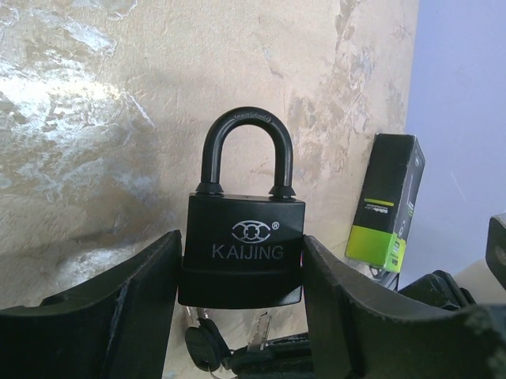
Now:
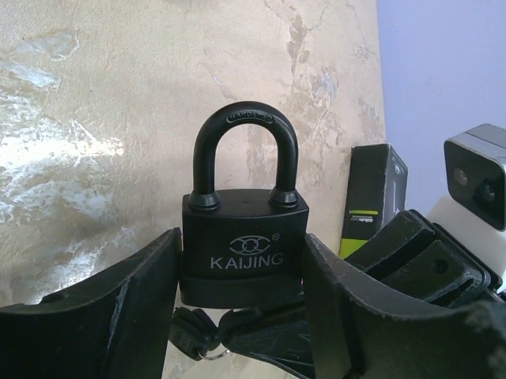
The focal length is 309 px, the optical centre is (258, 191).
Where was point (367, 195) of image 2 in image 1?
[385, 185]
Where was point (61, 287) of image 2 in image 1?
[103, 269]
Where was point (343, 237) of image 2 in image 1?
[354, 224]
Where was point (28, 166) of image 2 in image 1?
[78, 141]
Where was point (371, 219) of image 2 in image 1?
[386, 211]
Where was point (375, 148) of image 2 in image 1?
[400, 138]
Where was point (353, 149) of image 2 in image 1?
[376, 136]
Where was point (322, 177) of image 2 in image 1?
[346, 163]
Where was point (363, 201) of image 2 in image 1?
[380, 191]
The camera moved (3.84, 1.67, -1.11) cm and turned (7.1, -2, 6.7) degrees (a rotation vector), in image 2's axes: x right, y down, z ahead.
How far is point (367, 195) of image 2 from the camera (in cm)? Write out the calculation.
Match in image 1: (385, 185)
Lens distortion: small
With the camera's turn undone = (385, 185) rotated by (-7.1, 2, -6.7) degrees = (399, 208)
Shift in x = 399 − 367 = 32 px
Pixels from centre = 399 − 258 = 141 px
Depth = (focal length × move right − pixels from centre × move ahead) ÷ shift = (309 × 3.84 − 141 × (-1.11)) ÷ 32 = (1186.56 − (-156.51)) ÷ 32 = 1343.07 ÷ 32 = 42.0 cm
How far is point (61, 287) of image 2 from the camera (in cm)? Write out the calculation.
Match in image 1: (103, 269)
Lens distortion: small
With the camera's turn undone = (103, 269) rotated by (-7.1, 2, -6.7) degrees = (122, 327)
Shift in x = 122 − 61 = 61 px
Pixels from centre = 122 − 258 = -136 px
Depth = (focal length × move right − pixels from centre × move ahead) ÷ shift = (309 × 3.84 − (-136) × (-1.11)) ÷ 61 = (1186.56 − 150.96) ÷ 61 = 1035.6 ÷ 61 = 17.0 cm
